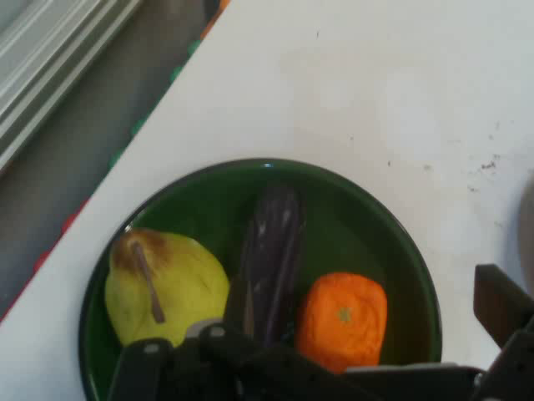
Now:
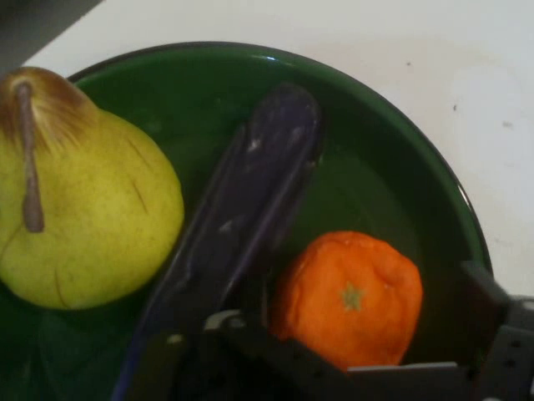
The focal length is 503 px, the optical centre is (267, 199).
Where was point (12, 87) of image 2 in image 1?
[128, 245]
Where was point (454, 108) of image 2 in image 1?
[388, 163]
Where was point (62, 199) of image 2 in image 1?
[167, 299]
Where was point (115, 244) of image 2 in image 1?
[198, 317]
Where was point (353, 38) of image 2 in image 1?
[310, 130]
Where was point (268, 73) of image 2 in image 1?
[259, 176]
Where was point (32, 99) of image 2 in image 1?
[143, 251]
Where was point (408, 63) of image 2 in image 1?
[352, 138]
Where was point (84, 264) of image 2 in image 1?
[183, 332]
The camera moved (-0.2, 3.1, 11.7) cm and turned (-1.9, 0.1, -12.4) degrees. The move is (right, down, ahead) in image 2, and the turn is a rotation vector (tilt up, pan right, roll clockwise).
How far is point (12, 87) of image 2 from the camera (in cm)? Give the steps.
Match in image 1: (128, 245)
Lens distortion: small
Without the rotation = (128, 245) rotated by (1.9, -0.1, 12.4) degrees = (122, 197)
Disparity in x = 122 − 12 = 110 px
Pixels from centre = 122 − 267 = -145 px
Depth = (focal length × move right − pixels from centre × move ahead) ÷ disparity = (503 × (-0.2) − (-145) × 11.7) ÷ 110 = (-100.6 − (-1696.5)) ÷ 110 = 1595.9 ÷ 110 = 14.5 cm
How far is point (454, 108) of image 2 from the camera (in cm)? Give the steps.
Match in image 1: (388, 163)
Lens distortion: small
Without the rotation = (388, 163) rotated by (1.9, -0.1, 12.4) degrees = (394, 173)
Disparity in y = 173 − 108 = 65 px
Pixels from centre = 173 − 199 = -26 px
Depth = (focal length × move down − pixels from centre × move ahead) ÷ disparity = (503 × 3.1 − (-26) × 11.7) ÷ 65 = (1559.3 − (-304.2)) ÷ 65 = 1863.5 ÷ 65 = 28.7 cm
